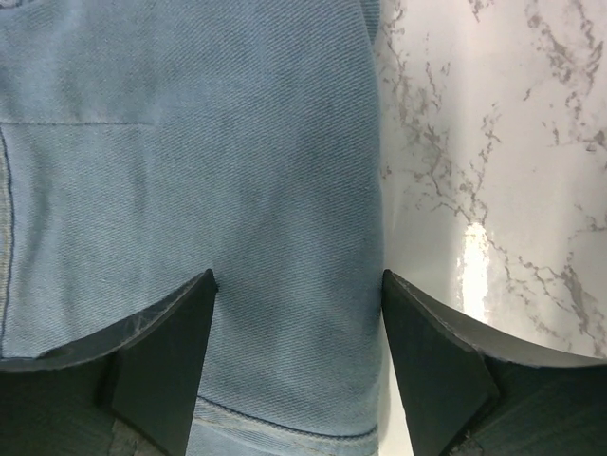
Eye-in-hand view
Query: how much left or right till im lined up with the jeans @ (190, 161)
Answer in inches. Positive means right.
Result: -1.6
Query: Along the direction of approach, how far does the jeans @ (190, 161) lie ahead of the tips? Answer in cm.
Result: 2.9
